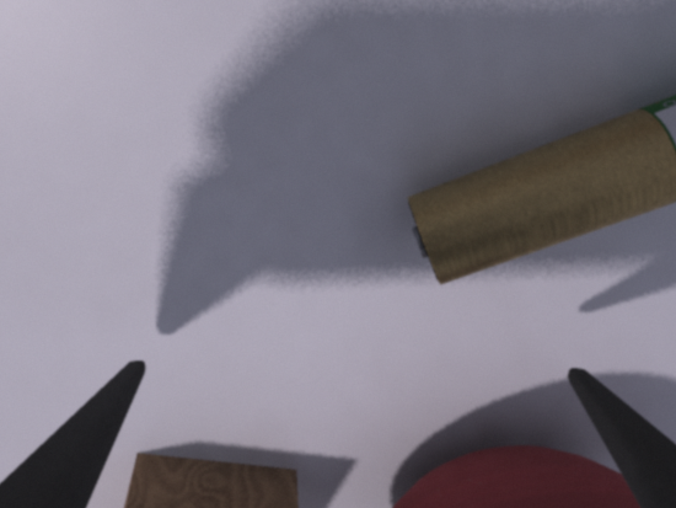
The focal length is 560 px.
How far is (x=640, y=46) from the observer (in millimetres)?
114

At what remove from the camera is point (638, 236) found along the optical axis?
0.479 ft

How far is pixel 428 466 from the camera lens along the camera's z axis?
0.206 meters

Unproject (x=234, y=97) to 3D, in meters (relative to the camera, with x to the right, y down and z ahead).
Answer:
(-0.021, -0.031, 0.112)

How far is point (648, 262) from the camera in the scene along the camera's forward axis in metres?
0.152

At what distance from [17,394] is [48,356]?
0.065 ft

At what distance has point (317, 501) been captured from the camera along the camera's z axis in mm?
213

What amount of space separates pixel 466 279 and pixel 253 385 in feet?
0.229

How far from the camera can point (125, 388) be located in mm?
130

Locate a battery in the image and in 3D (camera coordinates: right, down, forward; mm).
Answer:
(574, 185), at (46, -14, 111)

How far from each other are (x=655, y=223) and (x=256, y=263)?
10.1 cm

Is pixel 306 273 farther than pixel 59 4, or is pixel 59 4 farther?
pixel 306 273

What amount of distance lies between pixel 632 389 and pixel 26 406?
0.189m

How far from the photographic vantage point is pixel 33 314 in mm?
142

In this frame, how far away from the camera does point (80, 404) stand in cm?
16.5

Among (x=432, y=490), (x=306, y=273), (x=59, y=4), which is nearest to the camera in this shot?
(x=59, y=4)

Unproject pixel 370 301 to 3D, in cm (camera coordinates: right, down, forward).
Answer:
(0.9, 1.3, 15.1)
